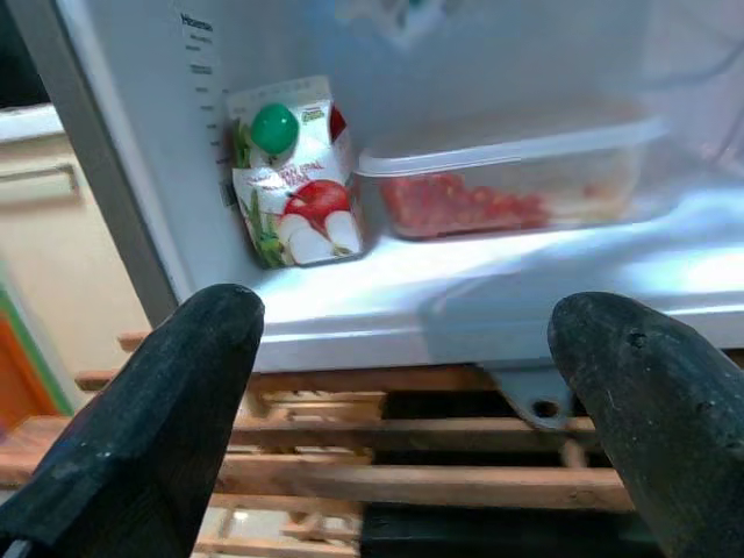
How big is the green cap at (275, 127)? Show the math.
Actual size ≈ 2.6 cm
Edge pixels: (258, 145), (290, 113)
Size in the image = √((290 - 258)² + (145 - 113)²) = 45 px
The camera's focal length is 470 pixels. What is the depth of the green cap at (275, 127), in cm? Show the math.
Distance = focal length × actual size / size in the image = 470 × 2.6 / 45 = 27.2 cm
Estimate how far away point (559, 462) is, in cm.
20.1
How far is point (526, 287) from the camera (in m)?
0.240
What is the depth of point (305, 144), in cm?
26.3
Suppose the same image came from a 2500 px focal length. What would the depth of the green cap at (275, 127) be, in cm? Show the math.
Distance = focal length × actual size / size in the image = 2500 × 2.6 / 45 = 144.4 cm
